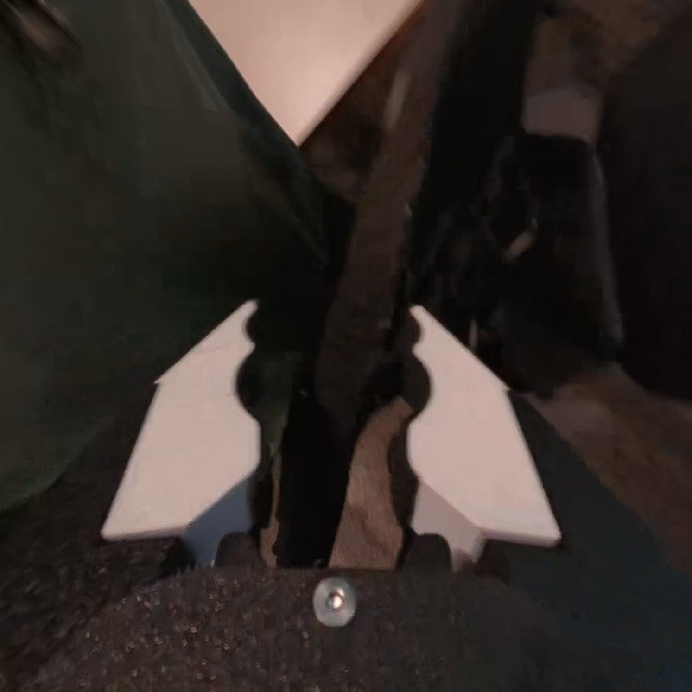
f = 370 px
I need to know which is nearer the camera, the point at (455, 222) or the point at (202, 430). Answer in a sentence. Between the point at (455, 222) and the point at (202, 430), the one closer to the camera is the point at (202, 430).
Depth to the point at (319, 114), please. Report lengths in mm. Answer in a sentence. Measured from the camera, the point at (319, 114) is 559 millimetres away.
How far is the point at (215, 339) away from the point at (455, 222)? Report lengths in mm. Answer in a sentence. Measured point to point, the point at (215, 339) and the point at (455, 222) are 205 millimetres apart.
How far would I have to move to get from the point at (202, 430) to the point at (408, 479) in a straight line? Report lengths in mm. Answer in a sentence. The segment joining the point at (202, 430) and the point at (408, 479) has a length of 44 millimetres.
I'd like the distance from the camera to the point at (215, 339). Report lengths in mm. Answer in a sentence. From the lens, the point at (215, 339) is about 109 millimetres away.
